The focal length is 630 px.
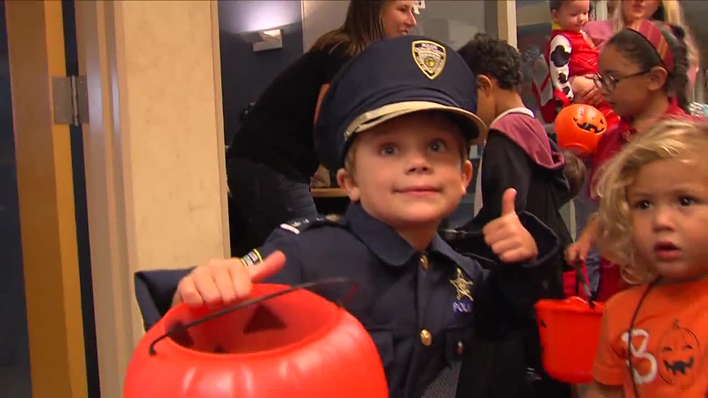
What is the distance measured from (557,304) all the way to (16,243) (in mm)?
1171

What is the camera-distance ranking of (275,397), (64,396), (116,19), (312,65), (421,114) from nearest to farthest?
(275,397) → (421,114) → (116,19) → (64,396) → (312,65)

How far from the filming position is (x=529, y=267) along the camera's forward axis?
2.83 ft

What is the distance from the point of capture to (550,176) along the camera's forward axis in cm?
147

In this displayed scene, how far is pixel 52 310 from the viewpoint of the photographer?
4.33 feet

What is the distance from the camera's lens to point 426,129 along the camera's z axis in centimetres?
85

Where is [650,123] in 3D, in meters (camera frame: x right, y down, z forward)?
(0.59, -0.15, 1.26)

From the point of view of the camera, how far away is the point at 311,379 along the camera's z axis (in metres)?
0.54

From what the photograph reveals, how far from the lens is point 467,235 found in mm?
1124

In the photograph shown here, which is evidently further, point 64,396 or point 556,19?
point 556,19

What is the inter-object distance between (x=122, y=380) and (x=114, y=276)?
0.70 feet

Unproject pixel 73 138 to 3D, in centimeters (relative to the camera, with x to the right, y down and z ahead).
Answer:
(-57, -12, 128)

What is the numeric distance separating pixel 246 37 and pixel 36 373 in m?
1.98

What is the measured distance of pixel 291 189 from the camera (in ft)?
5.42

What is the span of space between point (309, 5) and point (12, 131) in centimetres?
181

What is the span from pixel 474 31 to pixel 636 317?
69.5 inches

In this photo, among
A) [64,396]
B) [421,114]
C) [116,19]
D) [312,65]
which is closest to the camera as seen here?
[421,114]

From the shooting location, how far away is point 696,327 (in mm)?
771

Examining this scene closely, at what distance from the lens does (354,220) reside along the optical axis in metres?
0.90

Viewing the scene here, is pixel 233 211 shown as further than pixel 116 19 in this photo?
Yes

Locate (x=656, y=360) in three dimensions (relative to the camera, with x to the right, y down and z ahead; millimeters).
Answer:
(379, 202, 790)
